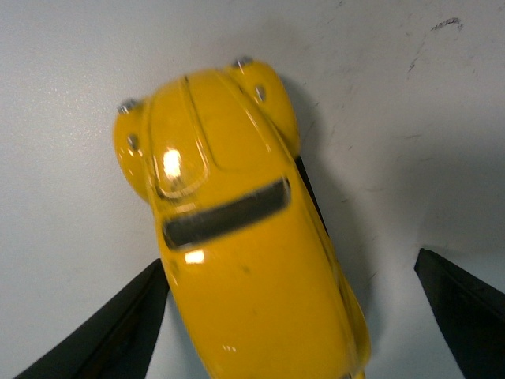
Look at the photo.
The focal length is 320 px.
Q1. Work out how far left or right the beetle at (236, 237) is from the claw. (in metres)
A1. Left by 0.012 metres

